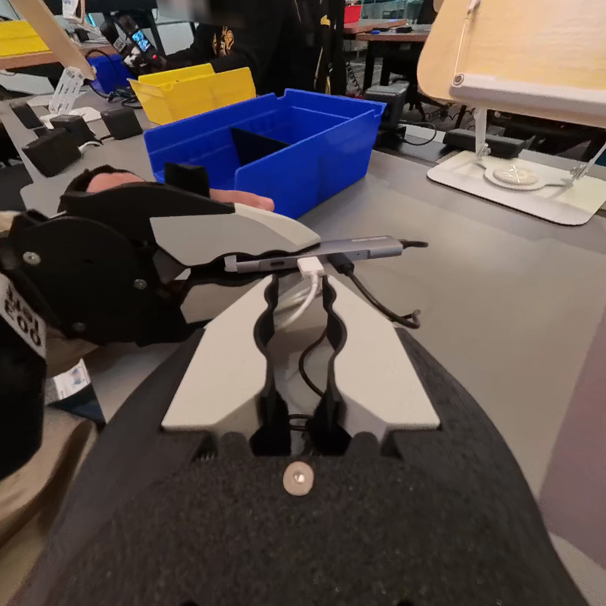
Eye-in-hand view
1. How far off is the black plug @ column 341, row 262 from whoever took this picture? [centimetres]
Depth: 15.4 cm.
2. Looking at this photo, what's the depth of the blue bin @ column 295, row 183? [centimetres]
32.6 cm from the camera.
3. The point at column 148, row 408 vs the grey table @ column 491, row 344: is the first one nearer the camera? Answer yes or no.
Yes.
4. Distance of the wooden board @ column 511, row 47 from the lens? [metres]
It's about 0.292 m away.
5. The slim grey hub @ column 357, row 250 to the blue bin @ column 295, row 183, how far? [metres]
roughly 0.211 m
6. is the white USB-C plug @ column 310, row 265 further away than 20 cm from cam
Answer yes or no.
No.
